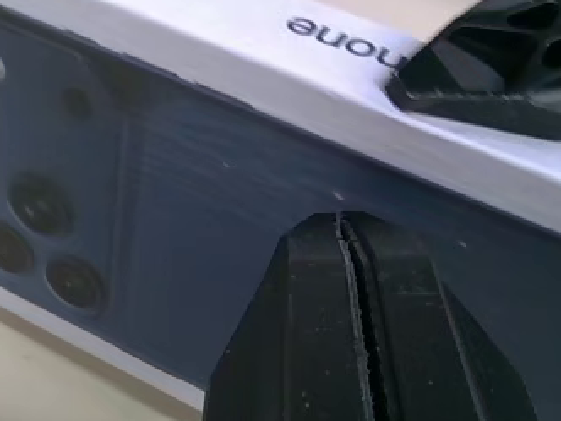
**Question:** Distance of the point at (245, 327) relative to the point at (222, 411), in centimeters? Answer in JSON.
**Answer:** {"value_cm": 1.0}

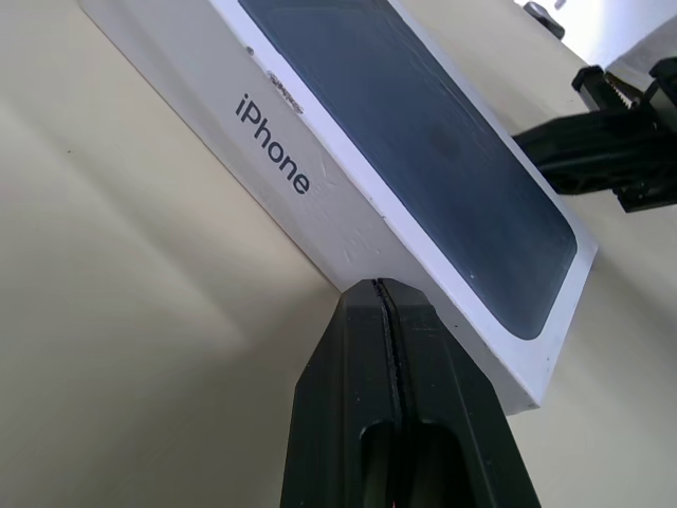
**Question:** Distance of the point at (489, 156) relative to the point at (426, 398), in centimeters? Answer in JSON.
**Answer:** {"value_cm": 10.6}

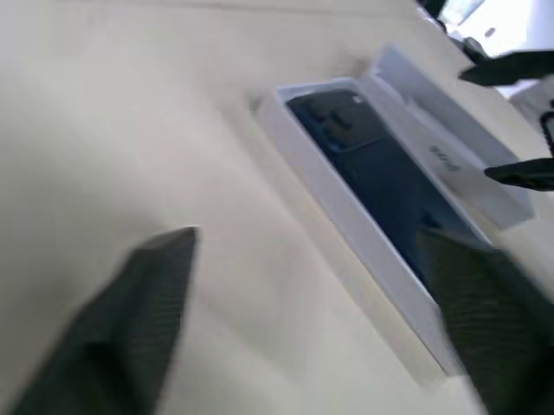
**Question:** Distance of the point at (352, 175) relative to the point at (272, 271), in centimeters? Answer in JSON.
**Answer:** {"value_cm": 6.6}

